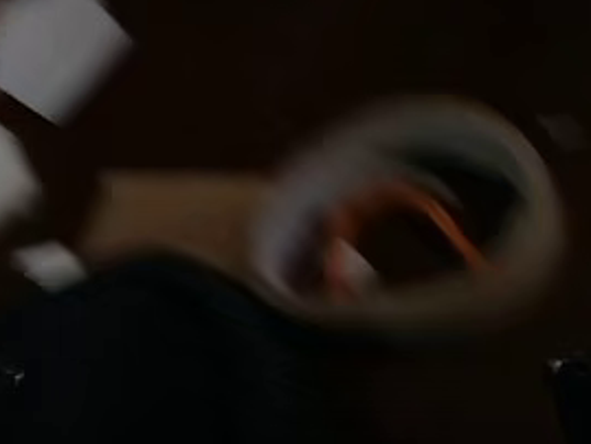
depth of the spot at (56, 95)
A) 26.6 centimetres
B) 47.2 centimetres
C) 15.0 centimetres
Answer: A)
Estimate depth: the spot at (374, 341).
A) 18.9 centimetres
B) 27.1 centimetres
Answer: A)
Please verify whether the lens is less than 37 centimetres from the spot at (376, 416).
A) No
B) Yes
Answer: B)
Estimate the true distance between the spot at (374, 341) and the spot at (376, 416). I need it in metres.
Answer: 0.016 metres.
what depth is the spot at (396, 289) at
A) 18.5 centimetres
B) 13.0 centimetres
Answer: A)
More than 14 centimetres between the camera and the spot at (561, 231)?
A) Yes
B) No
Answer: A)
